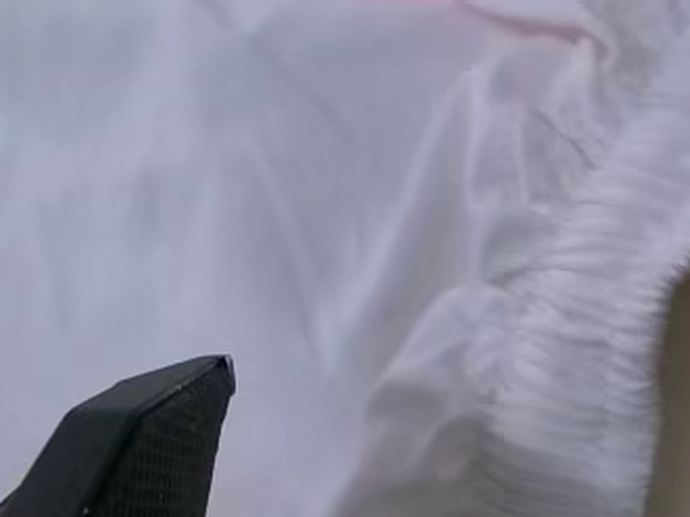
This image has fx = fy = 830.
The range from the camera to the point at (x=199, y=432) is 9.0 cm.
From the lens, the point at (x=76, y=486) is about 6.7 cm away.
The point at (x=511, y=472) has a depth from the camera of 10.6 cm.
The depth at the point at (x=676, y=257) is 9.7 cm.
The straight-line distance between the point at (x=676, y=257) and the point at (x=199, y=432) is 6.0 cm.
The camera sees the point at (x=445, y=397) at a depth of 10.9 cm.
